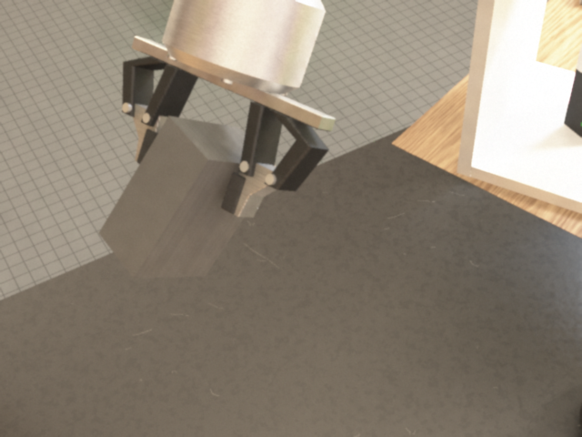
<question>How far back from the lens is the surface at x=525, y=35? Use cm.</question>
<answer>92.8 centimeters.</answer>
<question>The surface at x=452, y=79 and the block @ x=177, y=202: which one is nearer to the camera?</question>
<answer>The block @ x=177, y=202.</answer>
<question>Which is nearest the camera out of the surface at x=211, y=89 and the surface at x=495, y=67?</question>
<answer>The surface at x=495, y=67.</answer>
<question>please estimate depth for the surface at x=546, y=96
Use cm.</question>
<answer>97.8 centimeters.</answer>
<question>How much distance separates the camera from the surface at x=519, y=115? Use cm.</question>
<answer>95.9 centimeters.</answer>
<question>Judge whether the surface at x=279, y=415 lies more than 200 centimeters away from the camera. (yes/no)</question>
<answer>No.</answer>
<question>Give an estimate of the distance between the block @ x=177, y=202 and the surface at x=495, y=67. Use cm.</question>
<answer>53.4 centimeters.</answer>
